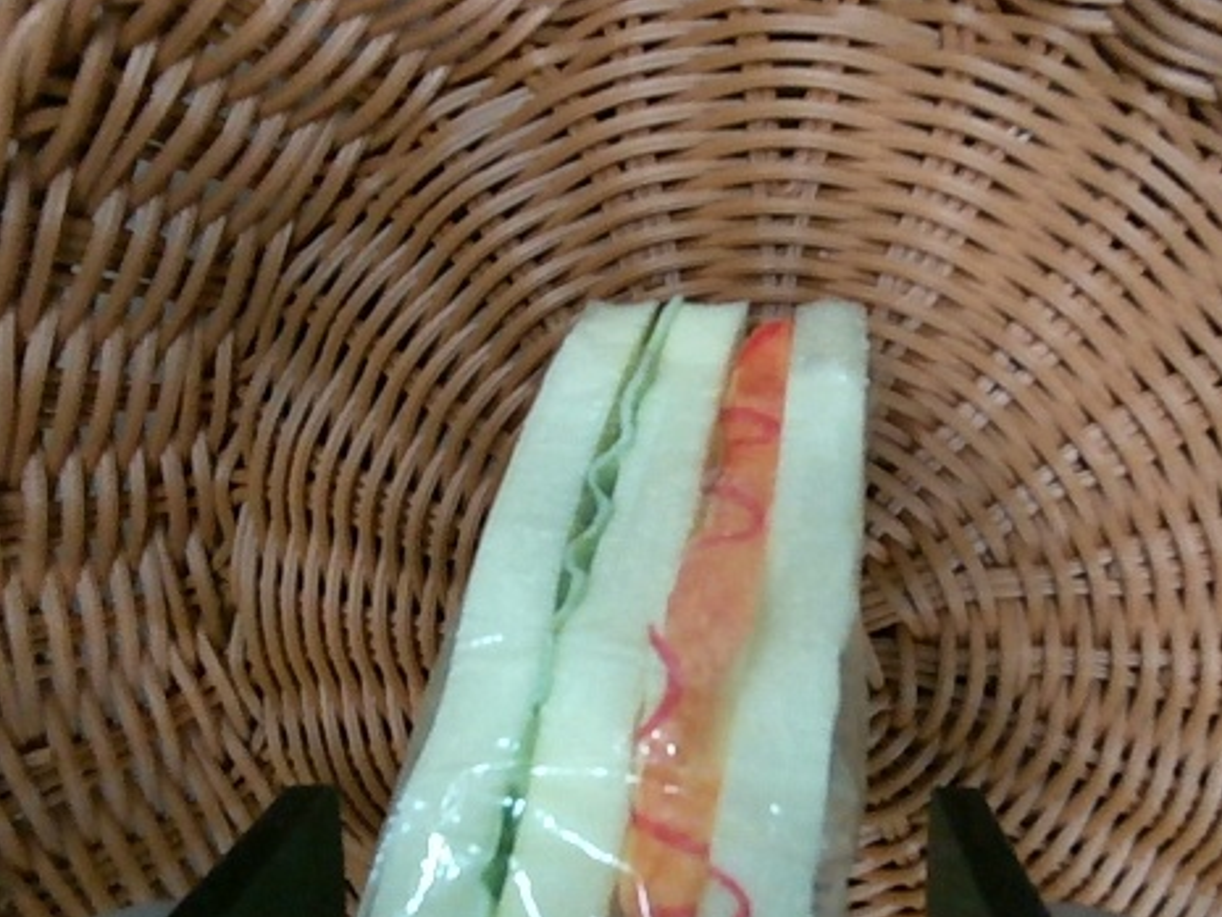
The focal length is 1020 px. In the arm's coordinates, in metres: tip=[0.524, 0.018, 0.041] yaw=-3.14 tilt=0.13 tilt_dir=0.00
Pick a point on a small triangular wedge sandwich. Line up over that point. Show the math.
Small triangular wedge sandwich: pixel (663, 729)
Where the gripper would land: (643, 805)
Error right in the picture ≈ 0.011 m
Error up in the picture ≈ 0.030 m
Picture right, in the arm's axes = (cos(yaw), sin(yaw)) = (cos(-3.14), sin(-3.14)) = (-1.000, -0.002)
Picture up, in the arm's axes = (-sin(yaw), cos(yaw)) = (0.002, -1.000)
Move = error right * picture right + error up * picture up = 0.011 * (-1.000, -0.002) + 0.030 * (0.002, -1.000) = (-0.011, -0.030) m
Goal = tip + move = (0.524, 0.018) + (-0.011, -0.030) = (0.513, -0.012) m
Length of the move = sqrt((-0.011)^2 + (-0.030)^2) = 0.032 m
Lined up already (within 0.02 m)? 0.032 >= 0.02, so no
